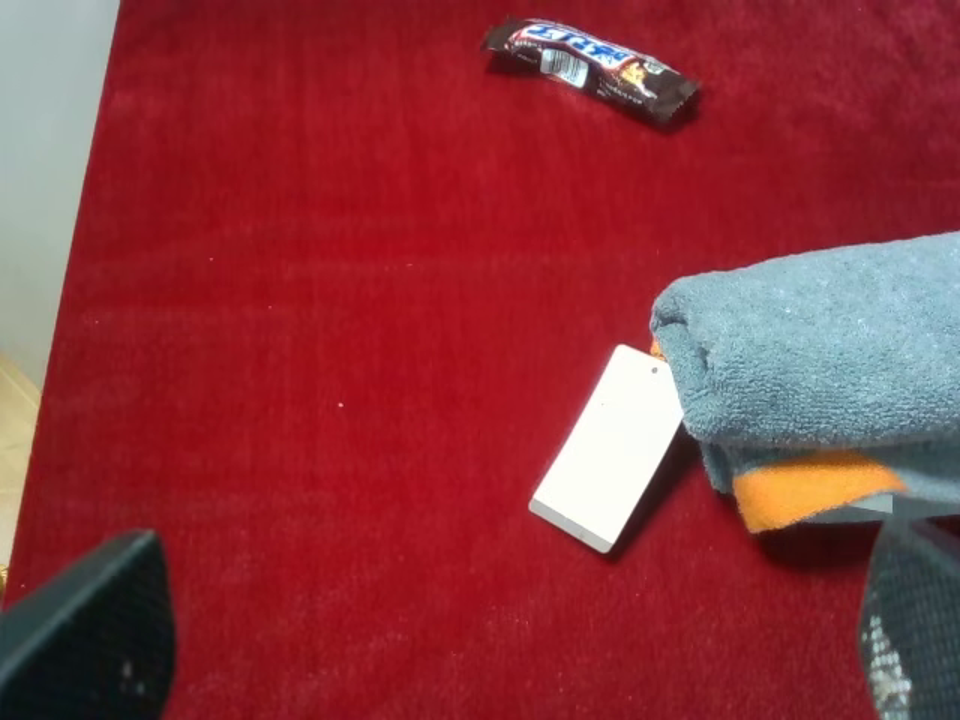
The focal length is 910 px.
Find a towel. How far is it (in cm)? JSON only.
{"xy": [815, 360], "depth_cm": 31.9}
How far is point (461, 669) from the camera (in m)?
0.349
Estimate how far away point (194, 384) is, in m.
0.419
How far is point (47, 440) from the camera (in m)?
0.408
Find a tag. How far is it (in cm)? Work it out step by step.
Pixel: (594, 483)
Edge pixels: (567, 532), (662, 361)
Apparent span = sqrt((662 - 567)^2 + (532 - 361)^2) = 196 px
Actual span: about 8.0 cm
Depth = focal length * actual span / apparent span = 910 * 8.0 / 196 = 37.1 cm
